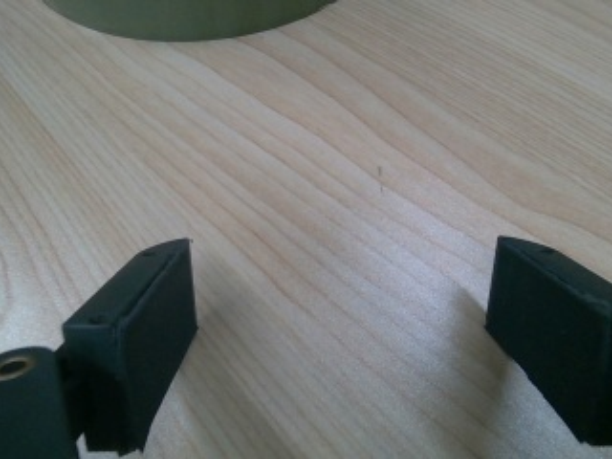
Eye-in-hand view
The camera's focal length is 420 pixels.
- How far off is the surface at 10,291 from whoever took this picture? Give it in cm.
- 10.7 cm.
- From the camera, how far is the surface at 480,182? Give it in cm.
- 12.5 cm.
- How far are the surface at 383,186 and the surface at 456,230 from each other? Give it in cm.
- 2.4 cm.
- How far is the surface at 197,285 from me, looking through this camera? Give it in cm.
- 10.8 cm.
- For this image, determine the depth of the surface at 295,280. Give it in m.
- 0.109 m.
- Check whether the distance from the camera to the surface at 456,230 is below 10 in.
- Yes.
